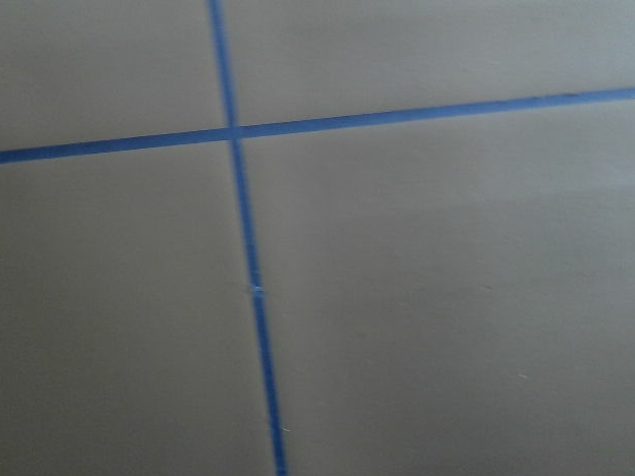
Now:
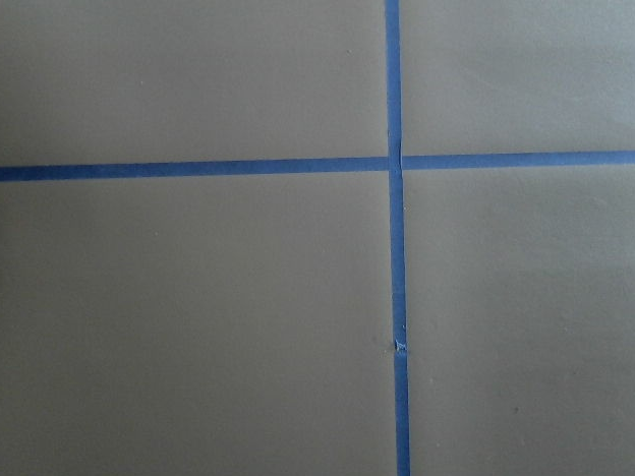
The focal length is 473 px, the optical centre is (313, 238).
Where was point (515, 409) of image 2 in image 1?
[359, 334]
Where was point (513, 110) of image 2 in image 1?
[332, 79]
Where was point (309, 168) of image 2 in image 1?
[160, 145]
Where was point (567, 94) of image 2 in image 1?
[379, 60]
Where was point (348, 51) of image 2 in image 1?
[183, 42]
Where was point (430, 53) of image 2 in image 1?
[254, 36]
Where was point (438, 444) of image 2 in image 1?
[295, 368]
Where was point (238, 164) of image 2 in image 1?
[100, 147]
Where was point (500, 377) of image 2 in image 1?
[343, 308]
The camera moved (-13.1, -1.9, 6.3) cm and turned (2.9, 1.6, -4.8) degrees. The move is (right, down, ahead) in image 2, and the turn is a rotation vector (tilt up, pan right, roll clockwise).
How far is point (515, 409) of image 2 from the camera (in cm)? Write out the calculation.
Same point in image 1: (359, 334)
Lens distortion: small
Corrected for the turn = (359, 334) rotated by (-2.9, -1.6, 4.8) degrees = (337, 362)
Disparity in x = 337 - 515 = -178 px
Pixels from centre = 337 - 313 = 24 px
Depth = (focal length * move right - pixels from centre * move ahead) / disparity = (473 * (-13.1) - 24 * 6.3) / (-178) = (-6196.3 - 151.2) / (-178) = -6347.5 / (-178) = 35.7 cm
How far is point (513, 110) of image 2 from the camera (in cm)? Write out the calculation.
Same point in image 1: (332, 79)
Lens distortion: small
Corrected for the turn = (332, 79) rotated by (-2.9, -1.6, 4.8) degrees = (331, 107)
Disparity in x = 331 - 513 = -182 px
Pixels from centre = 331 - 313 = 18 px
Depth = (focal length * move right - pixels from centre * move ahead) / disparity = (473 * (-13.1) - 18 * 6.3) / (-182) = (-6196.3 - 113.4) / (-182) = -6309.7 / (-182) = 34.7 cm
